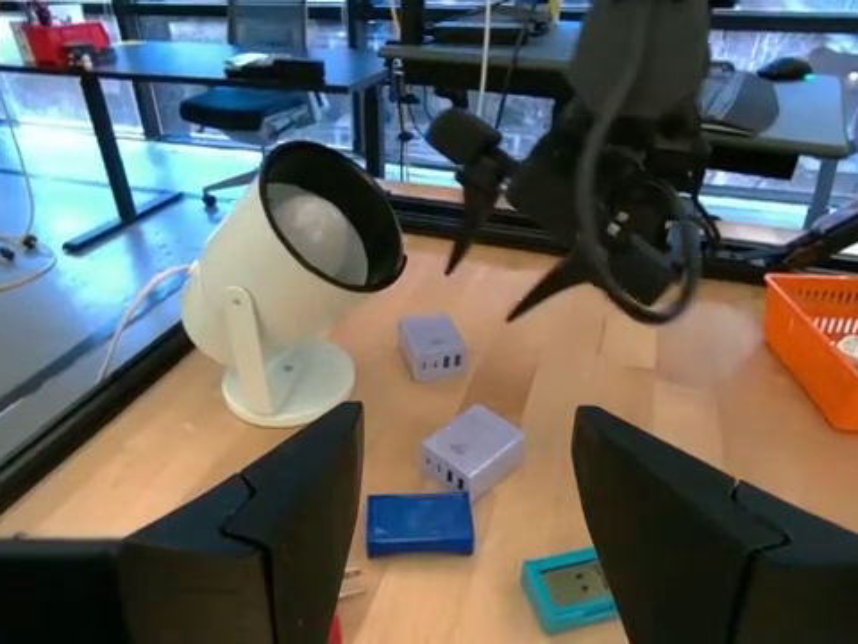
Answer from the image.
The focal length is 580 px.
I'm wondering whether the blue block at (417, 521) is less wide than 0.081 m.
Yes.
longest dimension the blue block at (417, 521)
About 0.061 m.
Tell me the distance between the camera and the blue block at (417, 521).
About 0.336 m.
